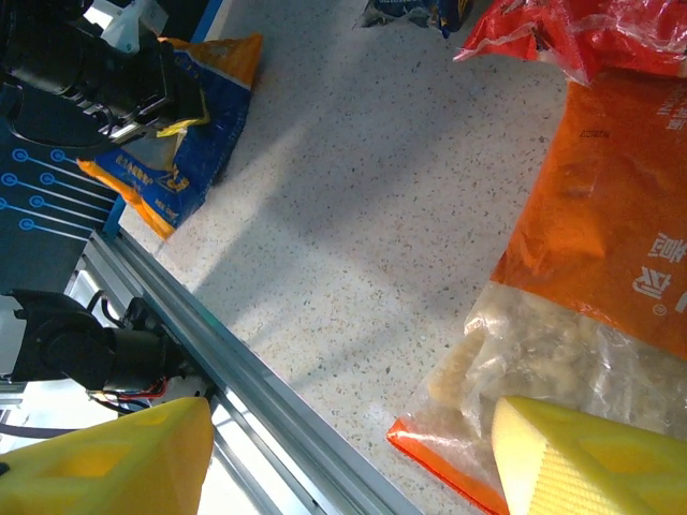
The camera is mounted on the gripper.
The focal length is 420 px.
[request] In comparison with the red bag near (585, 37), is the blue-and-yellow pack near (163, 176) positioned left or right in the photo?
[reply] left
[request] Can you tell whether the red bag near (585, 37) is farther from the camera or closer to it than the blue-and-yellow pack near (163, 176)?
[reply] closer
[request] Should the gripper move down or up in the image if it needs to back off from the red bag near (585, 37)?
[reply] down
